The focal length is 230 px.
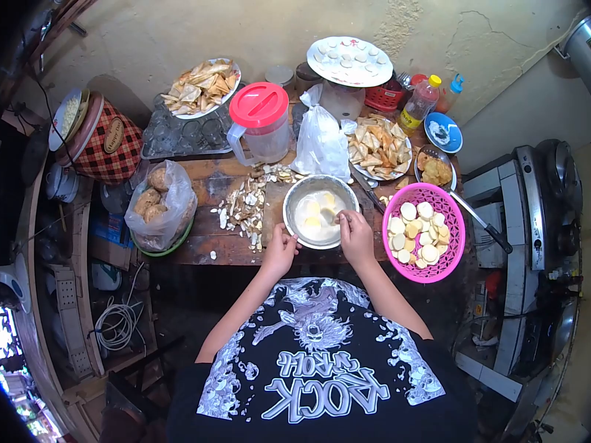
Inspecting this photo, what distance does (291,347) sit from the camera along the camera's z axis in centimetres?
24.2

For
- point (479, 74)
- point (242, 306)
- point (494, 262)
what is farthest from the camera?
point (494, 262)

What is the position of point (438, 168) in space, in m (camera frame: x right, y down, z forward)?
(0.408, -0.153, 0.547)

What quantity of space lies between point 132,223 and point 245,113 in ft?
1.341

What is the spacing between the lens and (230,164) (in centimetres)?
67.1

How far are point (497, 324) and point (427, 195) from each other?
1.517 m

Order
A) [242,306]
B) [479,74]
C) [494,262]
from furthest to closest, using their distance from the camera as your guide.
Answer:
[494,262] → [479,74] → [242,306]

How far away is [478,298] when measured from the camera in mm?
1315

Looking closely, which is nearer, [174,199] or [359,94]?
[174,199]

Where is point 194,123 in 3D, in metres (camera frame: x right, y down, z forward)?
(-0.311, -0.295, 0.597)

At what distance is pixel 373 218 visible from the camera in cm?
60.8

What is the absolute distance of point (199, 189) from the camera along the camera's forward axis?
66.1cm

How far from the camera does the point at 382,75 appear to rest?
1.444 ft

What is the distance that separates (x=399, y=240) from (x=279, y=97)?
474 millimetres

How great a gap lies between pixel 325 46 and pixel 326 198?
0.423 meters

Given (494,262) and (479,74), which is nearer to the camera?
(479,74)

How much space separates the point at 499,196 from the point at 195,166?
167.7cm

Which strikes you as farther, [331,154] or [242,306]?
[331,154]

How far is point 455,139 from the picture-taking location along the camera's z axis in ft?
1.948

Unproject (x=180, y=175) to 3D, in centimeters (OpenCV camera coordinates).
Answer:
(-29.8, -11.9, 52.5)

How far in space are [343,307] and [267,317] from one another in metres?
0.122

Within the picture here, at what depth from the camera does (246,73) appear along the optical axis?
0.640 m

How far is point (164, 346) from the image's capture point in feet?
3.926
